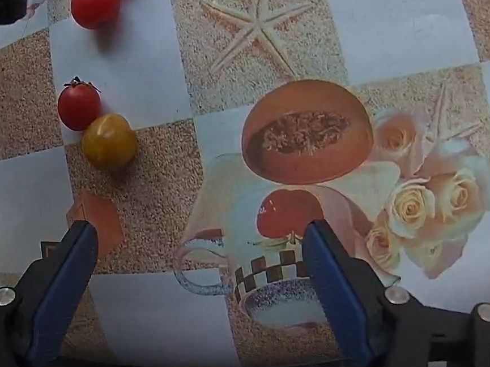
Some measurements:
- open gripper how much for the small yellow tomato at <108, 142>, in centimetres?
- ~2.1 centimetres
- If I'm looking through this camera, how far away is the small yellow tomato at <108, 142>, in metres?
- ~0.134 metres
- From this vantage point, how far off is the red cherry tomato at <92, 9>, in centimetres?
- ~13.5 centimetres
